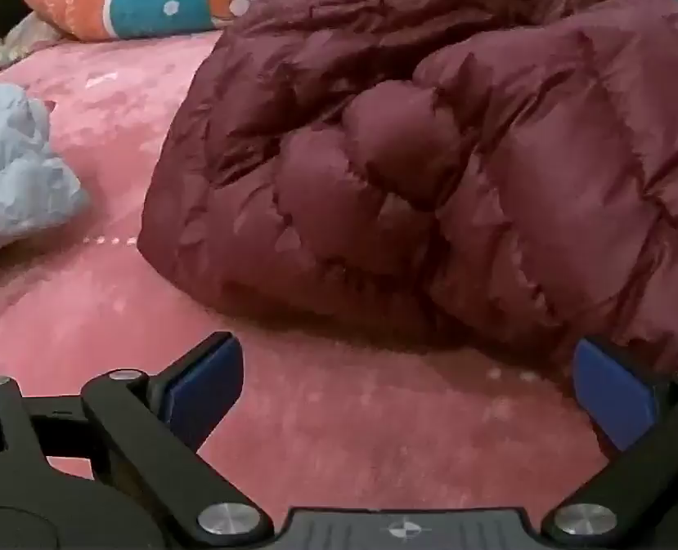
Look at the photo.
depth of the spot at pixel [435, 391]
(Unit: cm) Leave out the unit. 23.8
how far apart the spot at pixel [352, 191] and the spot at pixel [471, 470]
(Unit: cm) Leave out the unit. 11.0
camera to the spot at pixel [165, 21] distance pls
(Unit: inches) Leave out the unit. 39.1
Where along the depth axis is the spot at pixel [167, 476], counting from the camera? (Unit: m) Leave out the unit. 0.075
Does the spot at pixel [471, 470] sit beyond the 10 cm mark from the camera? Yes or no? yes
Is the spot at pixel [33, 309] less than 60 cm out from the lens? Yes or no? yes
